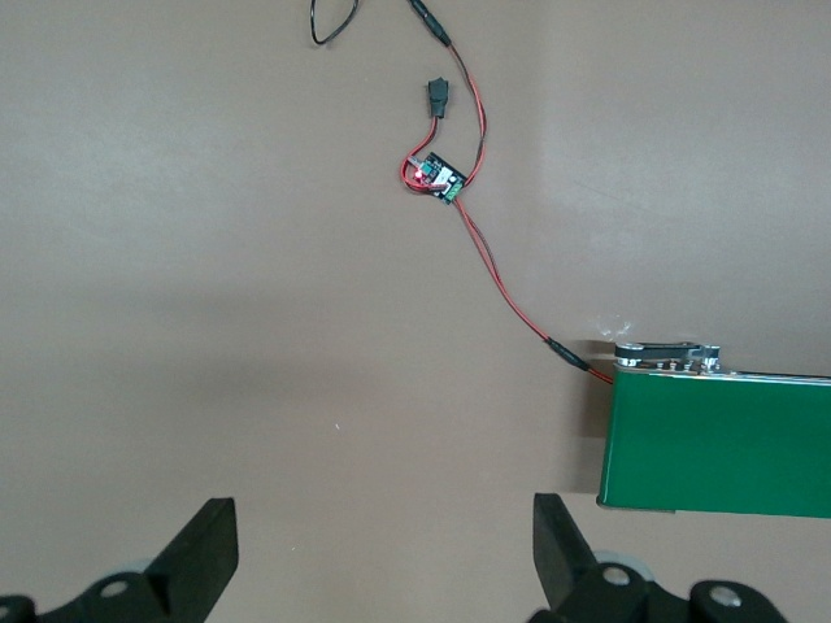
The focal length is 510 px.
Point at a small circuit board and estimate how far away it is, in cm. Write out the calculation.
Position in the image: (436, 174)
Edge pixels: (421, 164), (457, 192)
Size in the image = √((457 − 421)² + (192 − 164)²) = 46 px
Real size ≈ 4.9 cm
Depth = focal length × real size ÷ size in the image = 510 × 4.9 ÷ 46 = 54.3 cm
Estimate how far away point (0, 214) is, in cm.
55.7
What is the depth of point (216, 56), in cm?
53.0
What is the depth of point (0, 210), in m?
0.556
